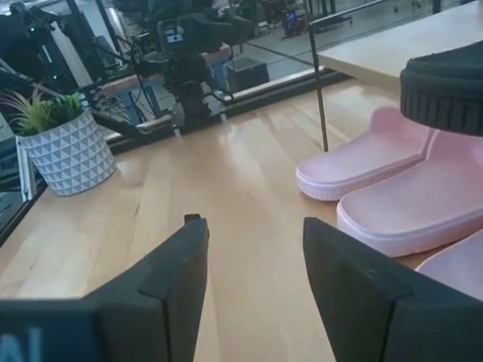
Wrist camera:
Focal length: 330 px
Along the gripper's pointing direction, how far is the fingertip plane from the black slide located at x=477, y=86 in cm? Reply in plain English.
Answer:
Ignoring sideways offset, the black slide located at x=477, y=86 is ahead of the fingertips along the tool axis by 2.0 centimeters.
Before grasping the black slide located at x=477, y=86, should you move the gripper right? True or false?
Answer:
true
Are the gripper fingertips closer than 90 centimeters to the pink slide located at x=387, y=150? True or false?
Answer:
true
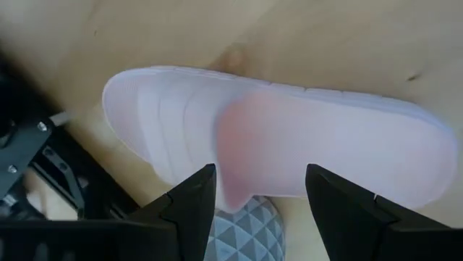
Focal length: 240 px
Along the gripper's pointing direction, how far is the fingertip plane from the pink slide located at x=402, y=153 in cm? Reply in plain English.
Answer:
Ignoring sideways offset, the pink slide is ahead of the fingertips along the tool axis by 3.8 centimeters.
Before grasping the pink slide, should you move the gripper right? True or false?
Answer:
true
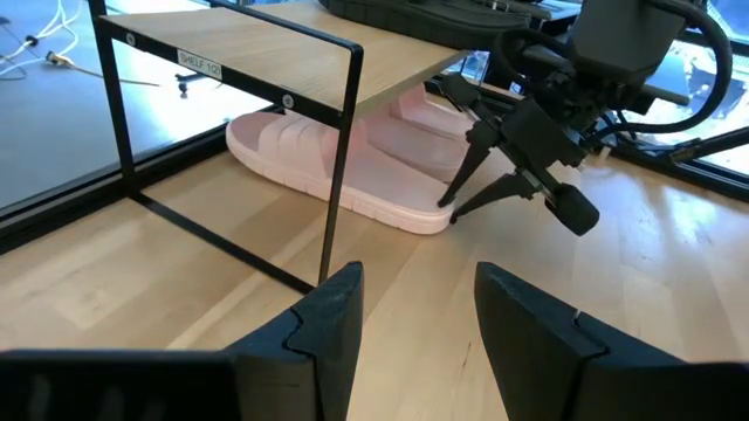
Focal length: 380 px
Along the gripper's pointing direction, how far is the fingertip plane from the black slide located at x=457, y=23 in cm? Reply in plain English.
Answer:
Ignoring sideways offset, the black slide located at x=457, y=23 is ahead of the fingertips along the tool axis by 31.2 centimeters.
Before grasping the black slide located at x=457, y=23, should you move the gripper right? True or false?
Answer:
true
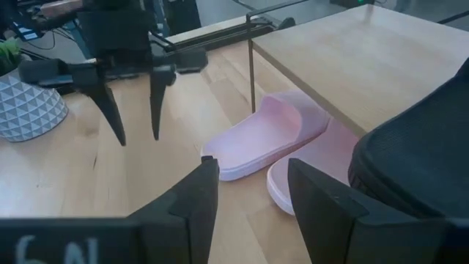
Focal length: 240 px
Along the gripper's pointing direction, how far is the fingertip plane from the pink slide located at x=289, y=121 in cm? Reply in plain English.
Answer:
Ignoring sideways offset, the pink slide located at x=289, y=121 is ahead of the fingertips along the tool axis by 26.9 centimeters.
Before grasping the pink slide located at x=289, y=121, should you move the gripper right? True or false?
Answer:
true
